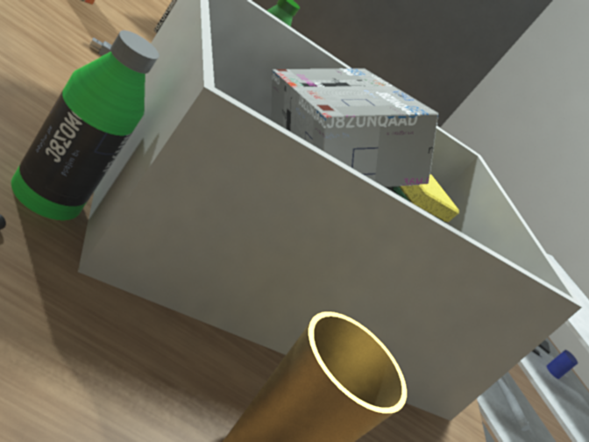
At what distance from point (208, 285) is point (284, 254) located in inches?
2.46

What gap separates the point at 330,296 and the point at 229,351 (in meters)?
0.09

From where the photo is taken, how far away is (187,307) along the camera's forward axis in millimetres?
522

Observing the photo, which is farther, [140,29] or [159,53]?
[140,29]

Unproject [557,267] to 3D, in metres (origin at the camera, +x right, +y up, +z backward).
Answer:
(0.775, -0.138, -1.967)

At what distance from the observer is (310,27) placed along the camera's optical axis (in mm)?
1345

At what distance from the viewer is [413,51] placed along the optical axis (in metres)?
1.35

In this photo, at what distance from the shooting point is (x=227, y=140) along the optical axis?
44.2 centimetres

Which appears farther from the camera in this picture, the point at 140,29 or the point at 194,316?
the point at 140,29

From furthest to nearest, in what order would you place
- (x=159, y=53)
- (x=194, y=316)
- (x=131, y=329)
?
(x=159, y=53)
(x=194, y=316)
(x=131, y=329)

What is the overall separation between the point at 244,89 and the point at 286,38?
0.224 feet

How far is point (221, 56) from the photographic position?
0.67 meters

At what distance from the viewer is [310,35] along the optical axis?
53.23 inches

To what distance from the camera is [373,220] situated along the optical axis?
1.626 ft

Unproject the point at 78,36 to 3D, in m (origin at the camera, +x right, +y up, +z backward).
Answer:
(-0.243, 0.207, -0.772)

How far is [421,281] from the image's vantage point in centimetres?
53.8

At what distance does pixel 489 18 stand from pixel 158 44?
875 millimetres

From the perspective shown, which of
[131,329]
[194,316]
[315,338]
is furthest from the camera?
[194,316]

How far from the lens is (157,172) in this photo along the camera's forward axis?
0.45 m

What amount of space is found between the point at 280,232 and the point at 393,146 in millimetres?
118

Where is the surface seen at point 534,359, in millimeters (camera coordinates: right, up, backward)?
(641, -370, -1791)

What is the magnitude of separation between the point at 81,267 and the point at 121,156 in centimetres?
10.0
